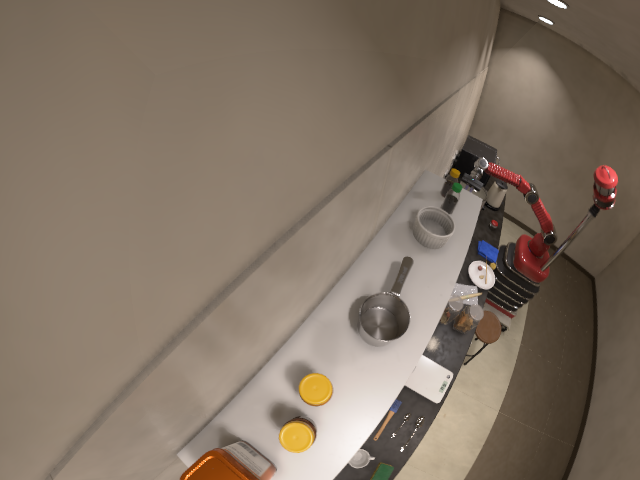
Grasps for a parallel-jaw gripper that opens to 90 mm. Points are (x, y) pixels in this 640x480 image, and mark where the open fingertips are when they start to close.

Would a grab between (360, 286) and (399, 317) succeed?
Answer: No

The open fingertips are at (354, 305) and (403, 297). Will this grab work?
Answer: Yes

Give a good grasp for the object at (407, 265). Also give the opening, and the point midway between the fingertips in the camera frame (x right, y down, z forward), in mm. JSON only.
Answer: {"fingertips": [[380, 280], [409, 302]], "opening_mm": 66, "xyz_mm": [130, 89, 404]}

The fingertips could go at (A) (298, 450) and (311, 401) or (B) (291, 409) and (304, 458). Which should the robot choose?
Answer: B

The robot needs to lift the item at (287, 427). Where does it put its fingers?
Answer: [[277, 420], [319, 446]]

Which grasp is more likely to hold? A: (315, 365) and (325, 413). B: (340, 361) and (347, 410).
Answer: A

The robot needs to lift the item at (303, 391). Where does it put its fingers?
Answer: [[292, 395], [338, 383]]

